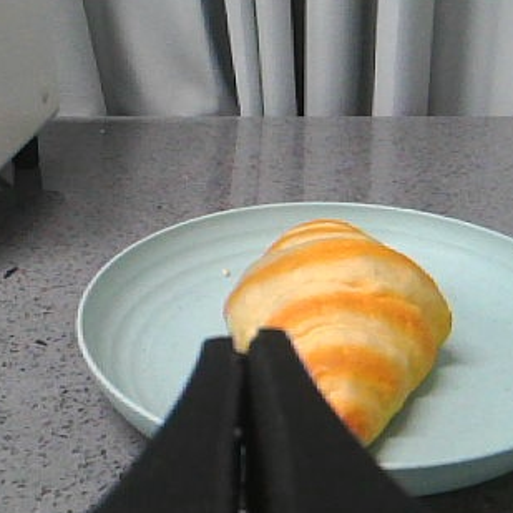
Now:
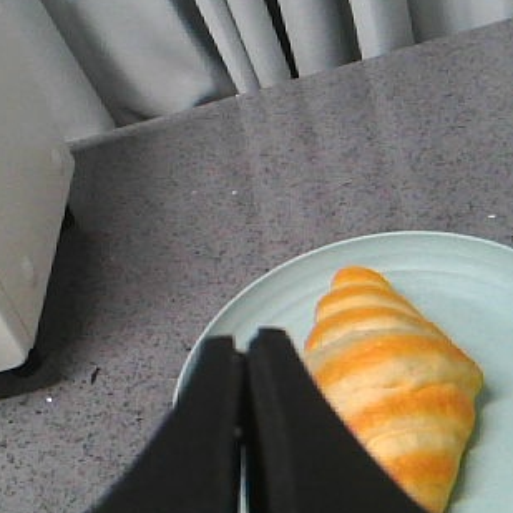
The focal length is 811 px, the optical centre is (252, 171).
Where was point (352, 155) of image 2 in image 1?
[346, 172]
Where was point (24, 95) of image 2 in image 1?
[34, 3]
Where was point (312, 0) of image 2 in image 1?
[340, 45]
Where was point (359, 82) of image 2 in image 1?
[366, 129]
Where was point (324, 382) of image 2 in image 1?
[274, 273]
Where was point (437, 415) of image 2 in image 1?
[394, 327]
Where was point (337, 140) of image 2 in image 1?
[333, 160]
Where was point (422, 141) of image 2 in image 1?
[421, 175]
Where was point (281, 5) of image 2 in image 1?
[308, 42]
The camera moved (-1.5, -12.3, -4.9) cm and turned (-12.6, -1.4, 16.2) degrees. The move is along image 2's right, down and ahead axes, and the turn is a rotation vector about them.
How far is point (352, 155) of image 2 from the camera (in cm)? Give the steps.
In image 1: (346, 172)
Lens distortion: small
Corrected for the turn = (346, 172) rotated by (12.6, 1.4, -16.2) degrees = (340, -37)
Parallax in y = -37 − 155 = -192 px
Pixels from centre = -37 − 171 = -208 px
Depth = (focal length × move down − pixels from centre × move ahead) ÷ parallax = (811 × (-12.3) − (-208) × (-4.9)) ÷ (-192) = (-9975.3 − 1019.2) ÷ (-192) = -10994.5 ÷ (-192) = 57.3 cm
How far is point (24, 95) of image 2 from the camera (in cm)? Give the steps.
In image 1: (34, 3)
Lens distortion: small
Corrected for the turn = (34, 3) rotated by (12.6, 1.4, -16.2) degrees = (-25, -119)
Parallax in y = -119 − 95 = -214 px
Pixels from centre = -119 − 171 = -290 px
Depth = (focal length × move down − pixels from centre × move ahead) ÷ parallax = (811 × (-12.3) − (-290) × (-4.9)) ÷ (-214) = (-9975.3 − 1421) ÷ (-214) = -11396.3 ÷ (-214) = 53.3 cm
